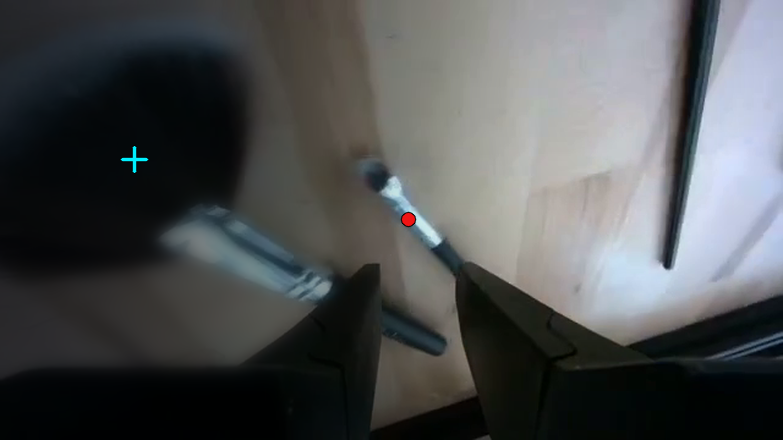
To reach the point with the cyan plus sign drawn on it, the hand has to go left.
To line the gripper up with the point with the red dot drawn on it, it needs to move 0.5 centimetres to the left.
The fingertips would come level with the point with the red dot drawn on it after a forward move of 2.4 centimetres.
